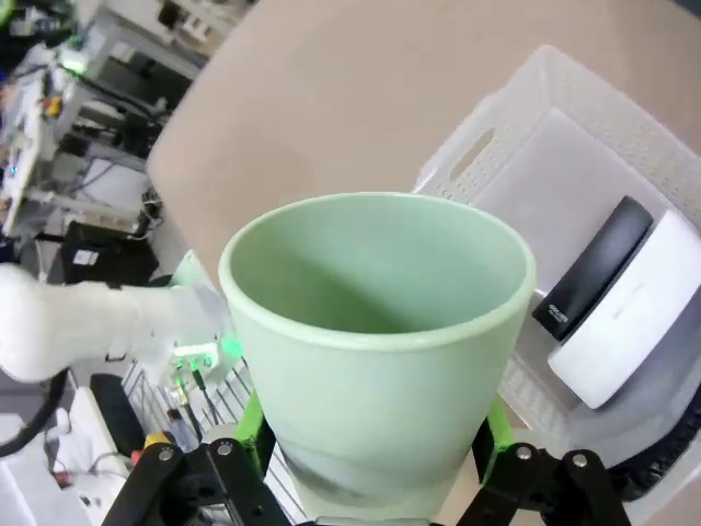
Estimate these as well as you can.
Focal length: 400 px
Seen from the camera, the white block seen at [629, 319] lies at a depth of 20 cm.
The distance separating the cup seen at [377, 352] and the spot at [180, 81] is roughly 226 cm.
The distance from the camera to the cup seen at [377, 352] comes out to 7 cm.
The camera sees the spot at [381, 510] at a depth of 11 cm.
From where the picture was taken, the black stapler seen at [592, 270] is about 23 cm away.
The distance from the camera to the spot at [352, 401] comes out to 7 cm.
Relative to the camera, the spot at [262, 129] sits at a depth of 47 cm.
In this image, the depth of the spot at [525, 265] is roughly 9 cm.
